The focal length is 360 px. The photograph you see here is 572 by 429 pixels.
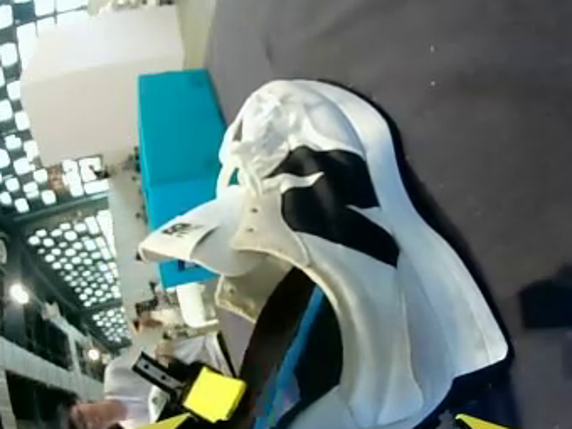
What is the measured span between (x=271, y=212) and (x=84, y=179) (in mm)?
7308

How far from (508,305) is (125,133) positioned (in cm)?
646.4

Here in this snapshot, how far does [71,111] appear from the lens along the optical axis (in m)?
4.949

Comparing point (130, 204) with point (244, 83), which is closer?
point (244, 83)

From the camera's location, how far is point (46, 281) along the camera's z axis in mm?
6464

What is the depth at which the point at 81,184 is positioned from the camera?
625.2 centimetres

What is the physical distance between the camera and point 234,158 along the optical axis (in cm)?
22.9

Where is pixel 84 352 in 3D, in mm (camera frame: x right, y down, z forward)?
(-4656, 2798, 6639)

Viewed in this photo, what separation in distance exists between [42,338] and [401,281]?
7.991 meters

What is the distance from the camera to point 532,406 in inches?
5.19

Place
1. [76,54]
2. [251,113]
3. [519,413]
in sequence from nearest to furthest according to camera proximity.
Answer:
[519,413] → [251,113] → [76,54]

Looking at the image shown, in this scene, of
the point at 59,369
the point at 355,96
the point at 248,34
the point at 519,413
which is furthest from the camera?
the point at 59,369

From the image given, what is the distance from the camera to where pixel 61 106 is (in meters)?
4.800

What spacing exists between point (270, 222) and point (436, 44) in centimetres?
13.8

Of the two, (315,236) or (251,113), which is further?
(251,113)

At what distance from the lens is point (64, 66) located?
4457mm

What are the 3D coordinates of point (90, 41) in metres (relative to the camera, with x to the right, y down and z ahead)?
(-3.179, -2.978, 4.625)

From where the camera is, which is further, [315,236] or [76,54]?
[76,54]

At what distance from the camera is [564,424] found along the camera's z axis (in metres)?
0.111

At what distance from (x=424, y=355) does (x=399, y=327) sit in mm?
19

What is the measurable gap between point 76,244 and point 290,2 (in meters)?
7.695

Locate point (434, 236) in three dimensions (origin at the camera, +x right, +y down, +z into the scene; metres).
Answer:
(0.082, 0.010, 0.185)

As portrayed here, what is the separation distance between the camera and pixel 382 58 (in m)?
0.218
